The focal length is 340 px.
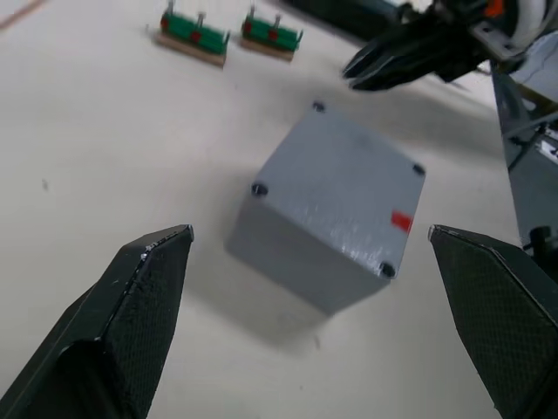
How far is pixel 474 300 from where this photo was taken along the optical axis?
0.079 meters

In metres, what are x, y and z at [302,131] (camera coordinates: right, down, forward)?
(0.011, -0.037, 0.166)

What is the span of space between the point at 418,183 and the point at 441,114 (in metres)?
0.183

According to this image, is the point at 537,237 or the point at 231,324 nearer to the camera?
the point at 231,324

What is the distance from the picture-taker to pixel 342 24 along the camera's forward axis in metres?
0.317

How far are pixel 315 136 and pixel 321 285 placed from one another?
0.071 meters

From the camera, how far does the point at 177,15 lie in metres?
0.238

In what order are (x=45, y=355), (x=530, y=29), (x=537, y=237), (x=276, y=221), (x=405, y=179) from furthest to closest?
(x=537, y=237)
(x=530, y=29)
(x=405, y=179)
(x=276, y=221)
(x=45, y=355)

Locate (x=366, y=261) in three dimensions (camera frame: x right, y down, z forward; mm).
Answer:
(34, 21, 137)

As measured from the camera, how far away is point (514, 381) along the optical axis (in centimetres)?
6.4

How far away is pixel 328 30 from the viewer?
1.080ft

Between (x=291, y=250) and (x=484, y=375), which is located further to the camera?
(x=291, y=250)

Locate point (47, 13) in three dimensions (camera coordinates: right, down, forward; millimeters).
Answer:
(-161, -135, 235)

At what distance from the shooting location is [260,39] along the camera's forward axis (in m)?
0.273

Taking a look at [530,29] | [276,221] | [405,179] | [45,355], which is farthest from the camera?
[530,29]

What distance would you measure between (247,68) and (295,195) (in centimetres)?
16.5

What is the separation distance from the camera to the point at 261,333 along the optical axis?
16.5 centimetres

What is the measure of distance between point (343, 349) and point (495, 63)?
0.709 feet

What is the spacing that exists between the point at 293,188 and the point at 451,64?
0.180m

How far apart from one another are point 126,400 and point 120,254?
2.8 centimetres

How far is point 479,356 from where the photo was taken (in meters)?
0.076

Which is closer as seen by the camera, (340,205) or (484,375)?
(484,375)

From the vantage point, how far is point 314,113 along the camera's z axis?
6.94 inches
